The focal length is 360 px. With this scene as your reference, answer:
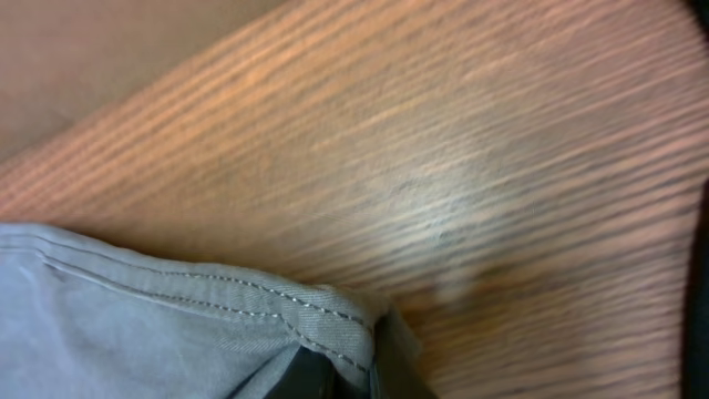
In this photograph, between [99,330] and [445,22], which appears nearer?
[445,22]

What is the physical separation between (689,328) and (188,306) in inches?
7.54

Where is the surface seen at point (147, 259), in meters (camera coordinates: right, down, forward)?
(-0.103, 0.032, 0.182)

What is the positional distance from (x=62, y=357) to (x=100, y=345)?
2.7 centimetres

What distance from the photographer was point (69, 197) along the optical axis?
8.23 inches

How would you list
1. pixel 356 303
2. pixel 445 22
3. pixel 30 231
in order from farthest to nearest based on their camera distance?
1. pixel 30 231
2. pixel 445 22
3. pixel 356 303

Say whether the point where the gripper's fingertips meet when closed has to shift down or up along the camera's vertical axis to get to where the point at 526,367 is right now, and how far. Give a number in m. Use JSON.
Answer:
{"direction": "down", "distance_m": 0.025}

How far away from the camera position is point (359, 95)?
0.541 feet

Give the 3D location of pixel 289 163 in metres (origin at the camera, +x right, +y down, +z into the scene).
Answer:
(-0.029, -0.016, 0.169)

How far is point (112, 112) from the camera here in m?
0.211

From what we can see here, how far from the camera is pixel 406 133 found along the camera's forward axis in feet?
0.509

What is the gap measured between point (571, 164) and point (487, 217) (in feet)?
0.118

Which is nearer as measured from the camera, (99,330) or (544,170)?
(544,170)

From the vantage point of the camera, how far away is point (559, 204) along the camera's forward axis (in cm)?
13.2

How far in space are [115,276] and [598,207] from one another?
0.222 m

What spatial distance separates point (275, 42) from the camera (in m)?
0.185

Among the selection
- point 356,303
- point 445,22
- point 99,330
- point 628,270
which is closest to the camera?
point 356,303

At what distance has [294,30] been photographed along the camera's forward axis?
18.3cm

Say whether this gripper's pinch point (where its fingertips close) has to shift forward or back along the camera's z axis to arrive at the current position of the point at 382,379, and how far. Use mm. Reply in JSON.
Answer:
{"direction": "back", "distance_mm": 36}

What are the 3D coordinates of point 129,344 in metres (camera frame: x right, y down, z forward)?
(-0.111, 0.073, 0.177)

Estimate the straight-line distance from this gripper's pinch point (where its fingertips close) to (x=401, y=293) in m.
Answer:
0.053

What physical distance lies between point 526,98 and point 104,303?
0.223 metres

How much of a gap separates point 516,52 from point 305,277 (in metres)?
0.130

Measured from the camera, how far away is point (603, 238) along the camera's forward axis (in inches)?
4.97

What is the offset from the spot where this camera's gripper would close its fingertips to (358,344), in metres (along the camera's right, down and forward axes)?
(0.002, -0.004, -0.019)

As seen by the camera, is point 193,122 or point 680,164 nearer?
point 680,164

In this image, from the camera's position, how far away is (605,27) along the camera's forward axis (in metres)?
0.139
